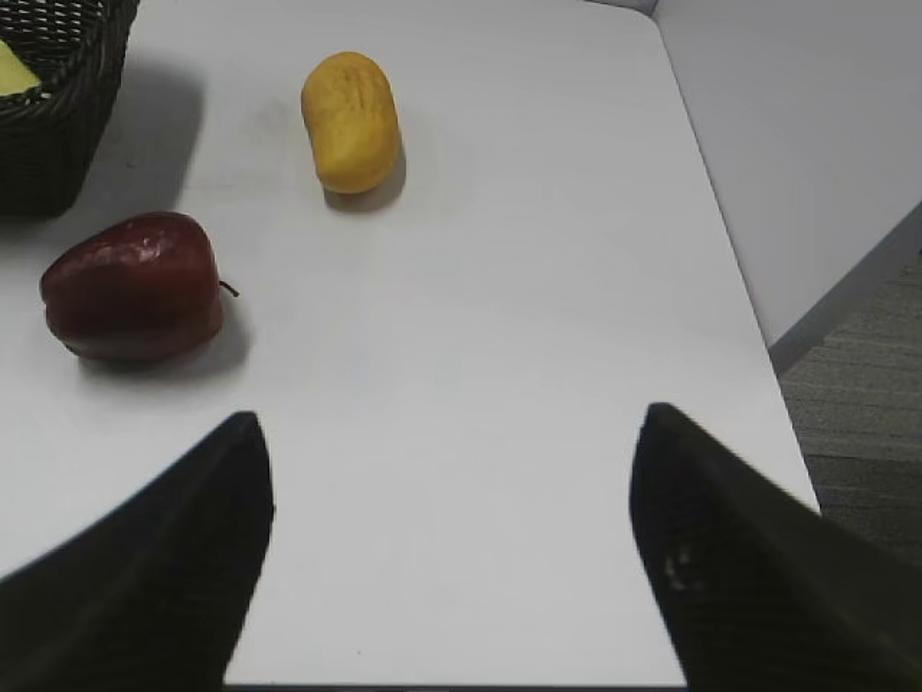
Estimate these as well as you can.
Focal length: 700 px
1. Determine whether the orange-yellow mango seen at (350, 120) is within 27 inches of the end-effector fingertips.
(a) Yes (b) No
(a) Yes
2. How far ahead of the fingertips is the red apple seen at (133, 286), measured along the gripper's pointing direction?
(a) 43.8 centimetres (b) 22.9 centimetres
(b) 22.9 centimetres
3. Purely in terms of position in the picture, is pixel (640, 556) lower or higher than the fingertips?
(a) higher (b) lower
(b) lower
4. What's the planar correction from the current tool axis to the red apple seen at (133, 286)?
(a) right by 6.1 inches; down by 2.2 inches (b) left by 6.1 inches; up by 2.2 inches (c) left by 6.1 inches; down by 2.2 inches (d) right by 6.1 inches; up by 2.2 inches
(c) left by 6.1 inches; down by 2.2 inches
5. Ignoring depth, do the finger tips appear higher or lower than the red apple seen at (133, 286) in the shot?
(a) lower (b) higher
(a) lower
